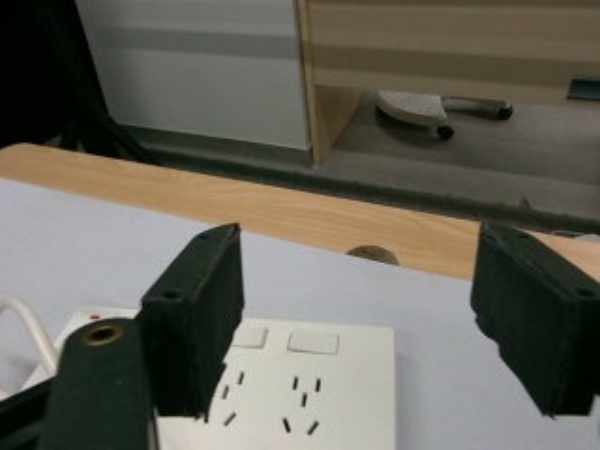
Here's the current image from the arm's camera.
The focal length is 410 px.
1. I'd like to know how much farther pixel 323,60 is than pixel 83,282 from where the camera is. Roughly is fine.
Pixel 323,60 sits 1.01 m further back.
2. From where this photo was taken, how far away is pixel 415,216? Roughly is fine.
0.39 m or so.
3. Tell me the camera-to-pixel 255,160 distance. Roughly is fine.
About 1.66 m from the camera.
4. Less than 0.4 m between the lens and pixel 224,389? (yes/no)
yes
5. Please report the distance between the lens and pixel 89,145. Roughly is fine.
Close to 1.46 m.
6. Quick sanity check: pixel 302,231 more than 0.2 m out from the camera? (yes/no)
yes
